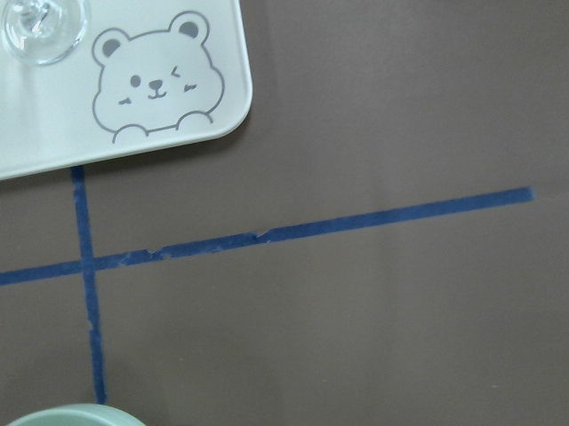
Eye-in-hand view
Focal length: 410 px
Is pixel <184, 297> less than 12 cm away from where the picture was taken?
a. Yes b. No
b
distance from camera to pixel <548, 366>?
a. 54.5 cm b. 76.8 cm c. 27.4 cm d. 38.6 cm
c
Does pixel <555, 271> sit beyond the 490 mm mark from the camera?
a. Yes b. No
b
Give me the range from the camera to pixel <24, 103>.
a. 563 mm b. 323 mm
b
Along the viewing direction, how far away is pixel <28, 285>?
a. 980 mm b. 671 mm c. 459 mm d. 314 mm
d
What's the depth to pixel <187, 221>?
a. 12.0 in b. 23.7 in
a
